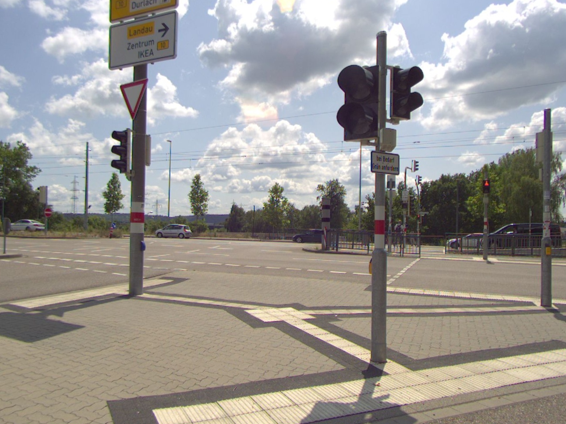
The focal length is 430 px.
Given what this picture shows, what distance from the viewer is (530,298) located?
28.9 feet

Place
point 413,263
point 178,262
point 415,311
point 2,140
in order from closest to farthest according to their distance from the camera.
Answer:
1. point 415,311
2. point 178,262
3. point 413,263
4. point 2,140

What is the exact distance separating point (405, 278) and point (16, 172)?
70.2 meters

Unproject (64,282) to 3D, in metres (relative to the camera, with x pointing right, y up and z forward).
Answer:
(-4.92, -1.51, 9.34)

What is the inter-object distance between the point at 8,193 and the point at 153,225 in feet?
74.7

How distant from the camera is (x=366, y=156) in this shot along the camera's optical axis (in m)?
4.80

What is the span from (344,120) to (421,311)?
13.2 feet

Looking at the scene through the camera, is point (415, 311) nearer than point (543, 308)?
Yes

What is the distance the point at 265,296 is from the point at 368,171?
4280mm

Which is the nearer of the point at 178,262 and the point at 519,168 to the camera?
the point at 178,262

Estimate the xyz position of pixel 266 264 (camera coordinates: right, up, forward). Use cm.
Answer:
(-55, -161, 1349)

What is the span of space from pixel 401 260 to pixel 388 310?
349 inches

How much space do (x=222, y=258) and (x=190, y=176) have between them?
43.6m

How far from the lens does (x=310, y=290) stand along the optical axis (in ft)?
29.1

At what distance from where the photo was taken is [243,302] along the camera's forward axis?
304 inches

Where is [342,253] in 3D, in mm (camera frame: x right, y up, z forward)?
(2480, -1681, 18204)

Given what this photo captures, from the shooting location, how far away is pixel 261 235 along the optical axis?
2116 inches

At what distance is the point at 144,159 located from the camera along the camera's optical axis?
876 cm

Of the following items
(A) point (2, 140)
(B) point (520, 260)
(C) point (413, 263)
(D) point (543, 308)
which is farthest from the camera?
(A) point (2, 140)

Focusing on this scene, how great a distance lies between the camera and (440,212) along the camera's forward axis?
7152 cm

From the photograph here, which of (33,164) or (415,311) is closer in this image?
(415,311)

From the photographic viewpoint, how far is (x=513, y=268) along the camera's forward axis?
13960 millimetres

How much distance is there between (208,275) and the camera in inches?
418
